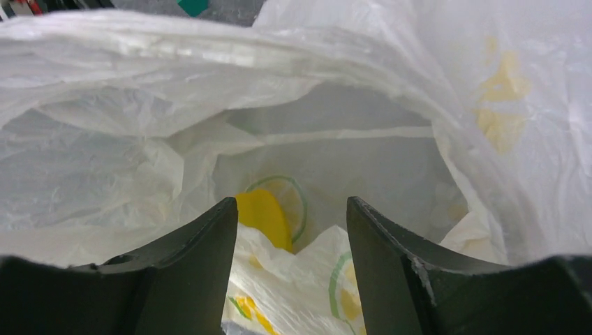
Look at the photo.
How far forward must the end effector still travel before its fingertips draw even with the yellow slice at <262, 216>?
1. 0.06 metres
2. 0.18 metres
3. 0.11 metres
4. 0.04 metres
4. 0.04 metres
